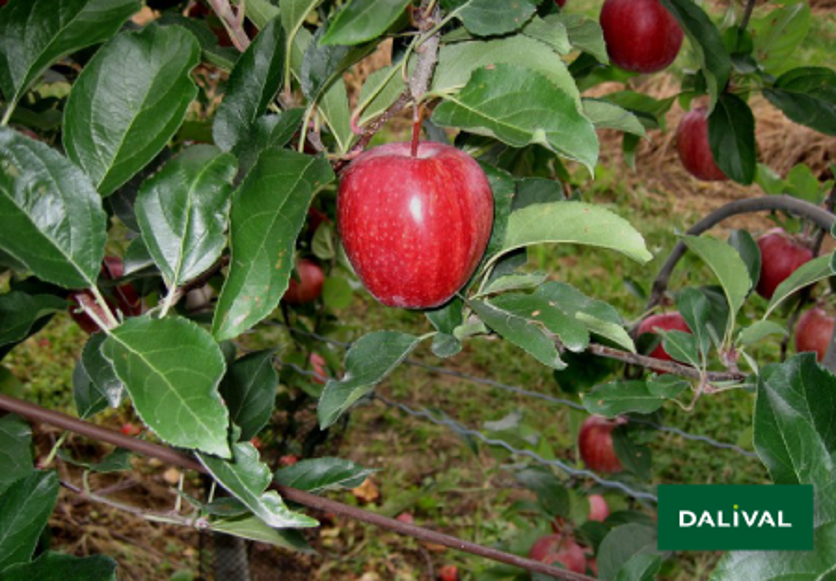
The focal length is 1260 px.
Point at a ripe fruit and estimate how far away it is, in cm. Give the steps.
Location: (414, 222)
Edge pixels: (412, 308), (419, 144)
Apparent span = sqrt((419 - 412)^2 + (308 - 144)^2) = 164 px
Actual span ≈ 8.5 cm
Depth = focal length * actual span / apparent span = 1260 * 8.5 / 164 = 65.3 cm
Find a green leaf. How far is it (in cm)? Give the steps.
Location: (265, 235)
Edge pixels: (229, 337), (295, 153)
Apparent span = sqrt((295 - 229)^2 + (337 - 153)^2) = 195 px
Actual span ≈ 8.6 cm
Depth = focal length * actual span / apparent span = 1260 * 8.6 / 195 = 55.6 cm
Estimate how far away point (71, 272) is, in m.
0.57
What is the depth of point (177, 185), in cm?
59.0
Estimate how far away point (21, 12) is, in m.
0.60
